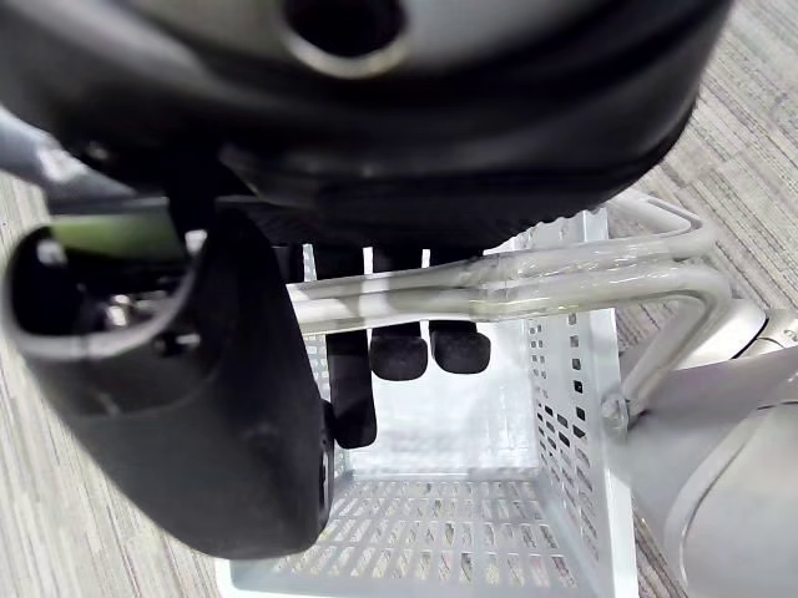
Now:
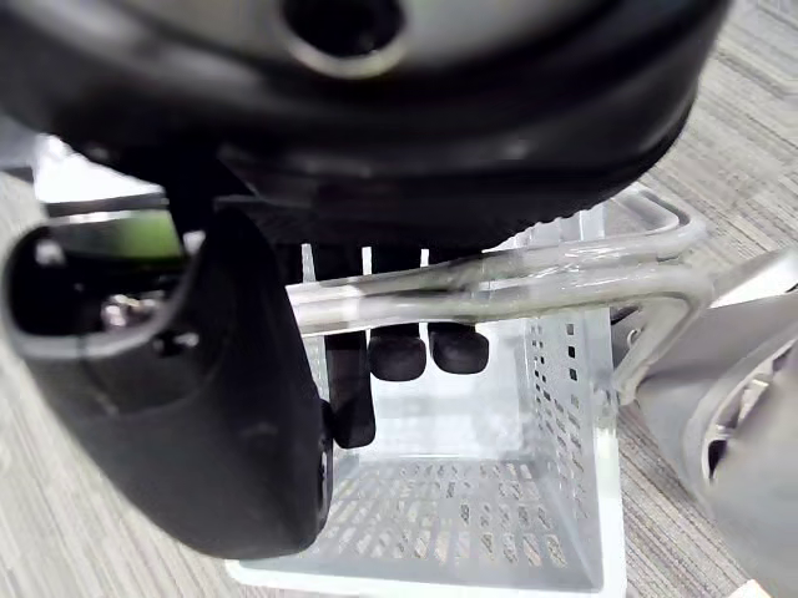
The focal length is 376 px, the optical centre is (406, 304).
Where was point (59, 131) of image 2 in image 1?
on the gripper
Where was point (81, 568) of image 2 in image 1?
hidden
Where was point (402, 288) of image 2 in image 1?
moved
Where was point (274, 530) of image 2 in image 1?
on the gripper
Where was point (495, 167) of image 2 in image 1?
on the gripper
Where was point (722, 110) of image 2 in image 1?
[765, 22]
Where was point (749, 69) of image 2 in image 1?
out of view
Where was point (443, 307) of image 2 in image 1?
moved
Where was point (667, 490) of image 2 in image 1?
hidden
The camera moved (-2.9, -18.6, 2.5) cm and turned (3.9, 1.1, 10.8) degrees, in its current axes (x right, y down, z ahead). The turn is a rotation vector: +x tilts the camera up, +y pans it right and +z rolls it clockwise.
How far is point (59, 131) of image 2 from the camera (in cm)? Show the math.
Match in image 1: it moves with the camera, so can't triangulate
Estimated depth: about 4.4 cm
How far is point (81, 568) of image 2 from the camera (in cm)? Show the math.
Match in image 1: hidden, so can't triangulate
Estimated depth: about 69.4 cm
